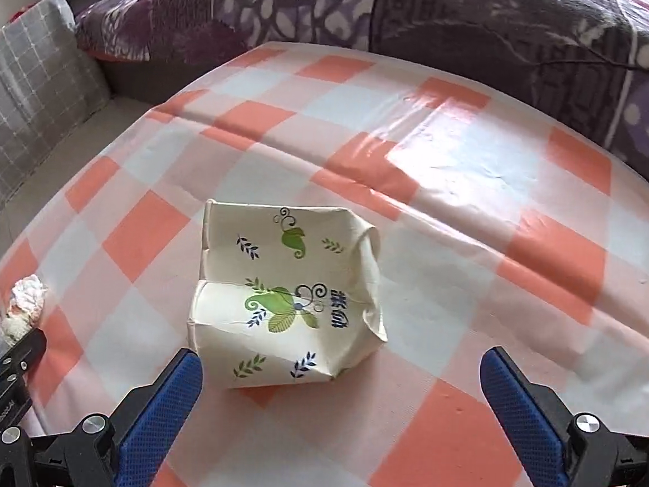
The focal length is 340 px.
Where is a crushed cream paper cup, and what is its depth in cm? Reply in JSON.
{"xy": [286, 307], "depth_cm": 13.7}
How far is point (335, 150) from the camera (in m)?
0.207
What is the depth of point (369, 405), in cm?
13.7
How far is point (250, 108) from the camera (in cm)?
25.0
